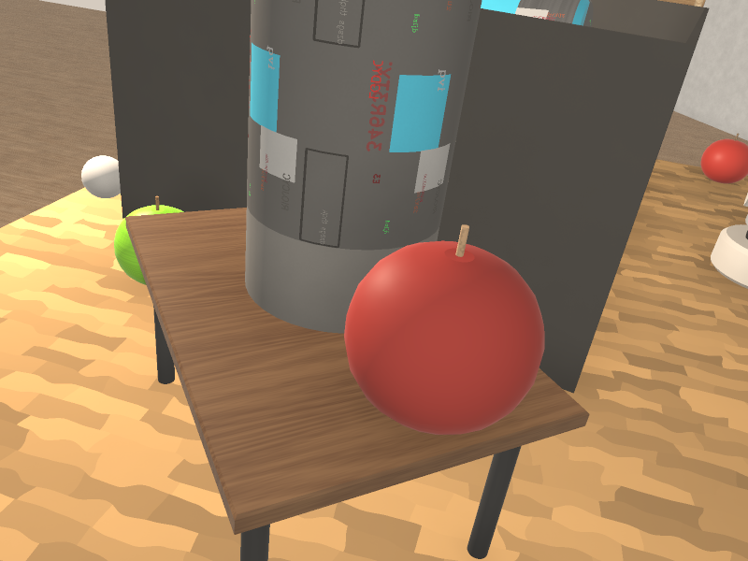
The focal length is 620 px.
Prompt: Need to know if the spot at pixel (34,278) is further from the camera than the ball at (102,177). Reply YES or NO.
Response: NO

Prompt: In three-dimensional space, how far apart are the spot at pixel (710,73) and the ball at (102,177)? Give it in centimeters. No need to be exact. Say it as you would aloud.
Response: four hundred eighty-five centimetres

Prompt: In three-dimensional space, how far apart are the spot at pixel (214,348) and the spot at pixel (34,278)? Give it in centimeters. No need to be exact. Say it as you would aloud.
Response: twenty-eight centimetres

